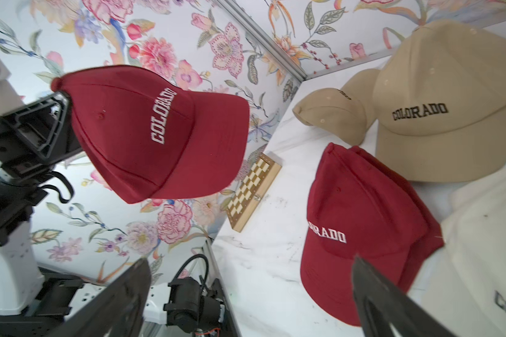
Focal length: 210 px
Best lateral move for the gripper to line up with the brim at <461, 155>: right.
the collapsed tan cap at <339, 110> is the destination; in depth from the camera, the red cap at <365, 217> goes farther
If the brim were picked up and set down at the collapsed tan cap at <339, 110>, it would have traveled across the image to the left.
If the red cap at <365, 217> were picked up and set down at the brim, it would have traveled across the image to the right.
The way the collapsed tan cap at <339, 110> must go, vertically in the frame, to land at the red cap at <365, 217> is down.
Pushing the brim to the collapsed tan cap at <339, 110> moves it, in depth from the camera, farther
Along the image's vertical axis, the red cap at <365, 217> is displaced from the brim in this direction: down.
